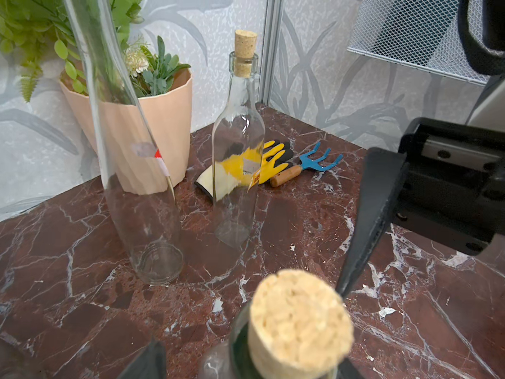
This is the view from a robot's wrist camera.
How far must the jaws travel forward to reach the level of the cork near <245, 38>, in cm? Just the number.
21.4
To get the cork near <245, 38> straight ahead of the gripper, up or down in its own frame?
up
